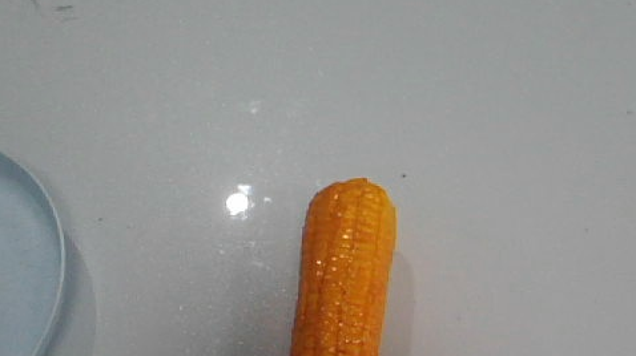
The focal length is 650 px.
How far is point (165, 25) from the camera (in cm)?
40.7
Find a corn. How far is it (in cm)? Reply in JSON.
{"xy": [350, 222], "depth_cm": 29.8}
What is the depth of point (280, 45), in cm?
40.0
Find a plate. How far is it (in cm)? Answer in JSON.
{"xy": [11, 242], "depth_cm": 34.2}
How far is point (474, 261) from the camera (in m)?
0.339
